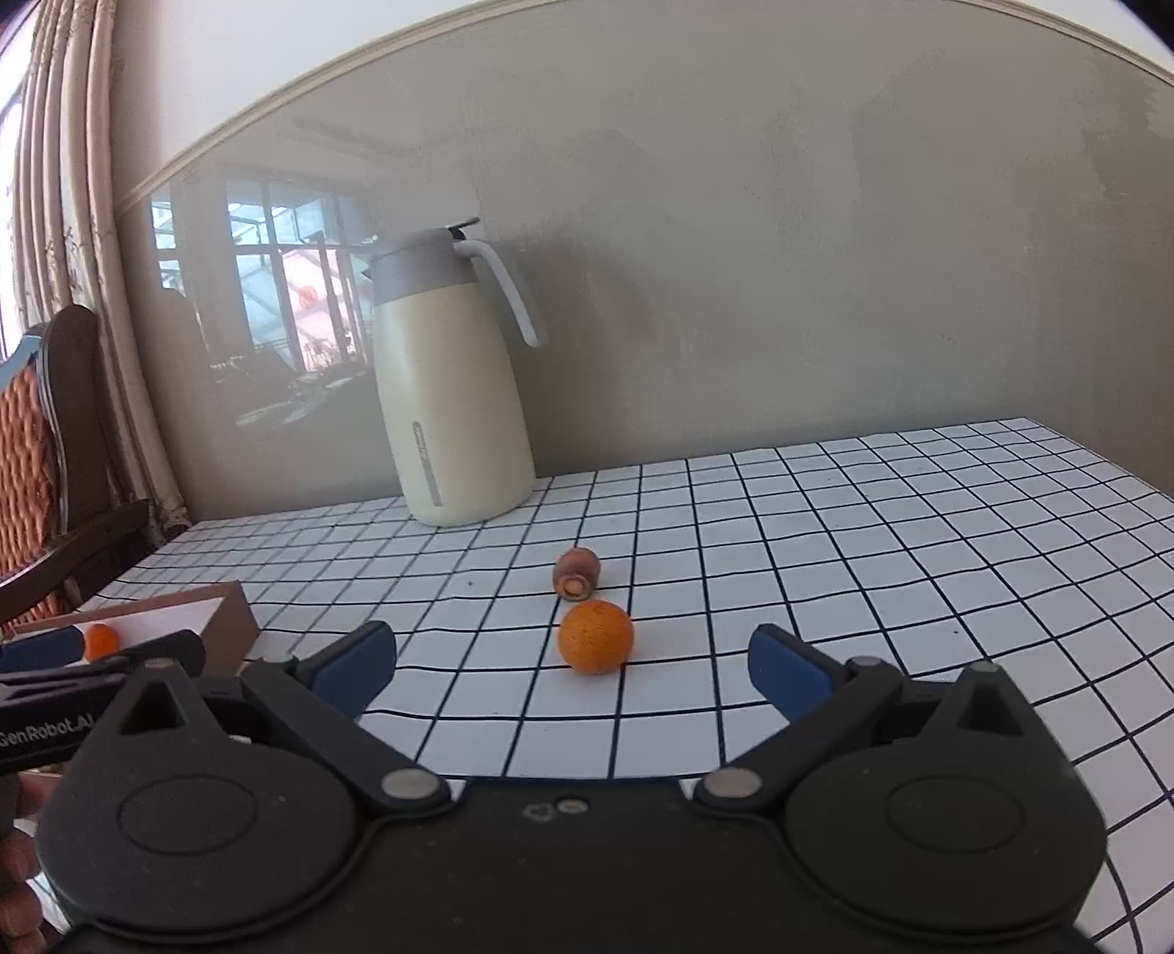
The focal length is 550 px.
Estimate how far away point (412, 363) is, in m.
0.457
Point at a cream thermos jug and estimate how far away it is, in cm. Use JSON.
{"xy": [446, 385], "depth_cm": 46.2}
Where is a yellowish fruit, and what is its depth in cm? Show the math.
Position in the image: (596, 634)
Endpoints: (558, 637), (633, 637)
Span in the image = 633 - 558 = 75 px
Actual span ≈ 3.8 cm
Distance from the camera = focal length * actual span / span in the image = 550 * 3.8 / 75 = 27.9 cm
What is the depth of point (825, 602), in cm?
28.9
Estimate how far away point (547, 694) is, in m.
0.269
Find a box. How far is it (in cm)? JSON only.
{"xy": [218, 614], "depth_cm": 31.4}
